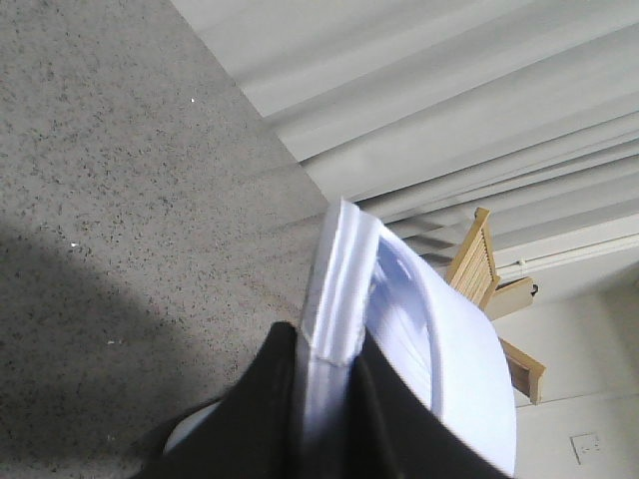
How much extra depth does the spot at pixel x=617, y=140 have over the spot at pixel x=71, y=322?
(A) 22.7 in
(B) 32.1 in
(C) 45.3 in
(A)
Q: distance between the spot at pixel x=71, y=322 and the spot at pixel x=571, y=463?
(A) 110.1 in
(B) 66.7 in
(B)
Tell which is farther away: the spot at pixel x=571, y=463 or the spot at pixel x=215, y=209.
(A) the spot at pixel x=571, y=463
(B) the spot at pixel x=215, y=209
(A)
